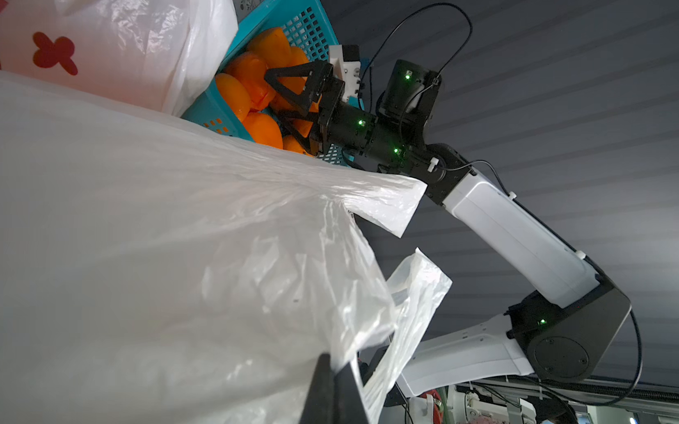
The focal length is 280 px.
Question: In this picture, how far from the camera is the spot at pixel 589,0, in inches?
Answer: I'd estimate 18.6 in.

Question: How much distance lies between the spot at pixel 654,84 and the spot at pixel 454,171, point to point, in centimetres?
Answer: Around 43.0 cm.

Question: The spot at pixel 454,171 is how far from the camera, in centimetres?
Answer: Its depth is about 33.5 cm.

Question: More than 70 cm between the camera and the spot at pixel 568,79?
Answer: No.

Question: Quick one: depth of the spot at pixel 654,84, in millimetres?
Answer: I'd estimate 469 mm.

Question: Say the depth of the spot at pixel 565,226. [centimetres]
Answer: Roughly 57.3 cm from the viewpoint.

